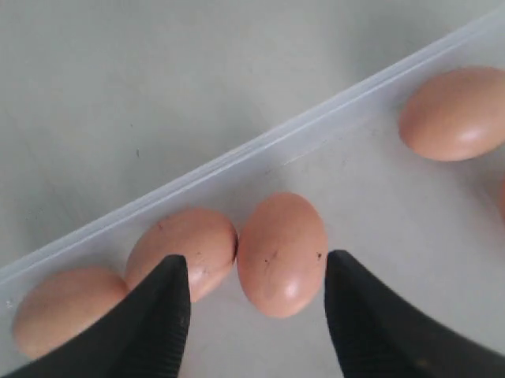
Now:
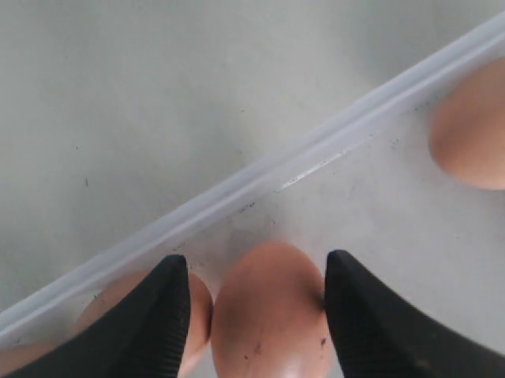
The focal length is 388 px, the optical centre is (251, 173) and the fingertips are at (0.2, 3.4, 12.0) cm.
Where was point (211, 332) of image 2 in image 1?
[237, 253]
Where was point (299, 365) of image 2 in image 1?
[302, 268]
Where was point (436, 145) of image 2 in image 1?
[404, 129]
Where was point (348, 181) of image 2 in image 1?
[339, 157]
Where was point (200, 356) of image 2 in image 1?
[227, 272]
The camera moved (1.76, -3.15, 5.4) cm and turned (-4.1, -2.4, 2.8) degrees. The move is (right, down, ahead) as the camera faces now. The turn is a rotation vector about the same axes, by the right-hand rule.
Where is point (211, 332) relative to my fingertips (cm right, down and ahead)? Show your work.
In image 1: (237, 253)
Lens distortion: small
With the camera's turn undone = (237, 253) rotated by (4.1, 2.4, -2.8) degrees = (257, 225)
Shift in y = 225 - 332 = -107 px
Pixels from centre = 225 - 173 = 52 px
Depth = (focal length * move down - pixels from centre * move ahead) / shift = (388 * (-3.15) - 52 * 5.4) / (-107) = (-1222.2 - 280.8) / (-107) = -1503 / (-107) = 14.0 cm
Right of the camera = (x - centre x) * depth / focal length = (211 - 251) * 14.0 / 388 = -1.4 cm
Down from the camera = (y - centre y) * depth / focal length = (332 - 173) * 14.0 / 388 = 5.7 cm
From the fingertips = (right, down, depth) - fingertips = (-1.4, 5.7, 14.0) - (0.2, 3.4, 12.0) = (-1.6, 2.3, 2.0) cm
Between the fingers? no
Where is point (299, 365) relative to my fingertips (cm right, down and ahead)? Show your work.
In image 1: (302, 268)
Lens distortion: small
With the camera's turn undone = (302, 268) rotated by (4.1, 2.4, -2.8) degrees = (322, 237)
Shift in y = 237 - 365 = -128 px
Pixels from centre = 237 - 173 = 64 px
Depth = (focal length * move down - pixels from centre * move ahead) / shift = (388 * (-3.15) - 64 * 5.4) / (-128) = (-1222.2 - 345.6) / (-128) = -1567.8 / (-128) = 12.2 cm
Right of the camera = (x - centre x) * depth / focal length = (299 - 251) * 12.2 / 388 = 1.5 cm
Down from the camera = (y - centre y) * depth / focal length = (365 - 173) * 12.2 / 388 = 6.0 cm
From the fingertips = (right, down, depth) - fingertips = (1.5, 6.0, 12.2) - (0.2, 3.4, 12.0) = (1.3, 2.6, 0.2) cm
Between the fingers? no
